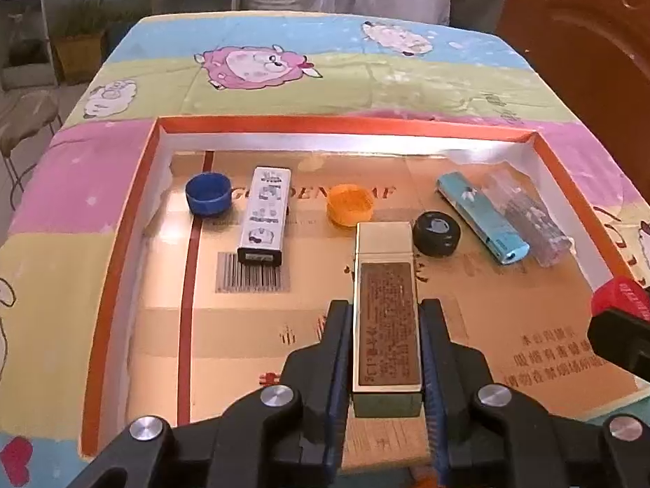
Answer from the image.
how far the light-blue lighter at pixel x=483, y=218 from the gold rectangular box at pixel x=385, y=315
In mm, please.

181

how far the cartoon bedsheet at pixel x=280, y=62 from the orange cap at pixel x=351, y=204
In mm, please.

234

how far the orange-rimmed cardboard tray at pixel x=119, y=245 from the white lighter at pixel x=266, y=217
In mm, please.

87

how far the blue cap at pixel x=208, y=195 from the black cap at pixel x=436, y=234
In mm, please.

142

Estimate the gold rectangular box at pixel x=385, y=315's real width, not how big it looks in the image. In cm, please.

1.7

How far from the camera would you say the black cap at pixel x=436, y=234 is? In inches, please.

10.2

